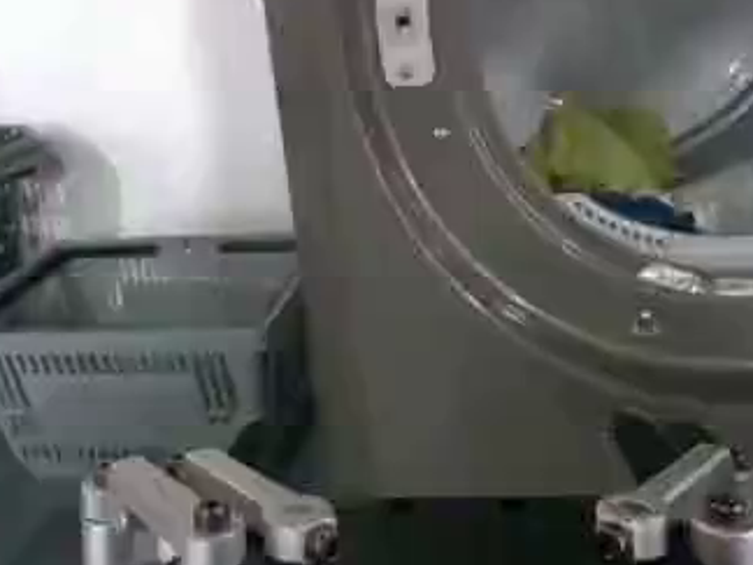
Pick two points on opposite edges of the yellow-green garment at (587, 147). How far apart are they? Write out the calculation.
Real size ≈ 2.1 cm
Opposite edges: (531, 145), (672, 150)
Apparent size = √((672 − 531)² + (150 − 145)²) = 141 px
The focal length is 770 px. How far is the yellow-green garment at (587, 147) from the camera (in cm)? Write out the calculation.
Depth = focal length × real size ÷ apparent size = 770 × 2.1 ÷ 141 = 11.5 cm
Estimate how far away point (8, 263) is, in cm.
12.3
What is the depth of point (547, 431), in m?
0.062
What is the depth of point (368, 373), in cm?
6.1
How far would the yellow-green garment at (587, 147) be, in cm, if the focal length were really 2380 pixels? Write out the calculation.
Depth = focal length × real size ÷ apparent size = 2380 × 2.1 ÷ 141 = 35.4 cm
